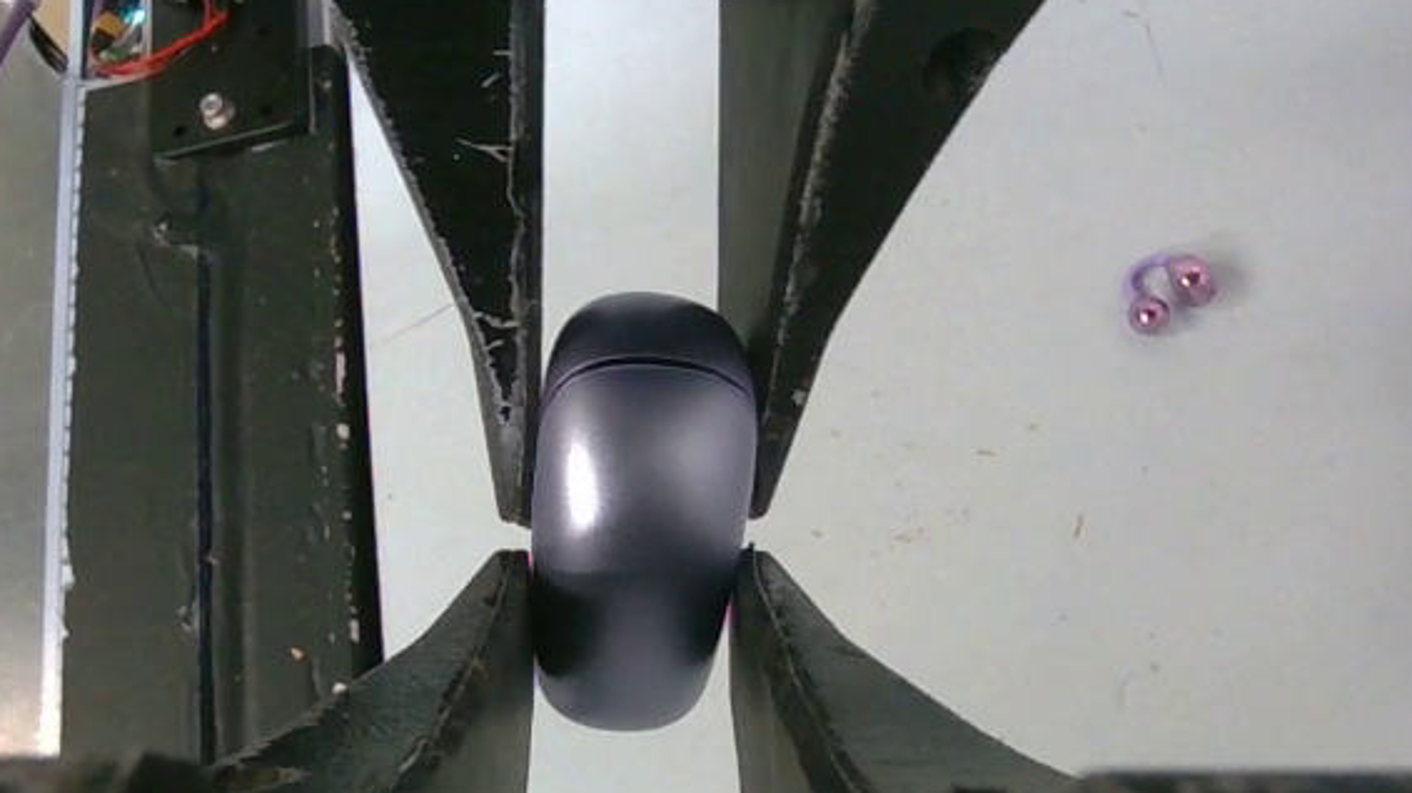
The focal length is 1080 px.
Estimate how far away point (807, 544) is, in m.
0.365
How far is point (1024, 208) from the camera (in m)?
0.381
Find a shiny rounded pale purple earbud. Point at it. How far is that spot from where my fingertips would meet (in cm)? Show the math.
Where the fingertips would meet: at (636, 575), depth ≈ 14.9 cm
Shiny rounded pale purple earbud: at (1193, 290), depth ≈ 35.2 cm
Forward = object depth − fingertip depth = 35.2 − 14.9 = 20.3 cm
Right of the fingertips ≈ 18.3 cm
Down from the fingertips ≈ -7.0 cm
Total distance = √(forward² + right² + down²) = √(20.3² + 18.3² + (-7.0)²) = 28.2 cm
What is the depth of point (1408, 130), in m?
0.361
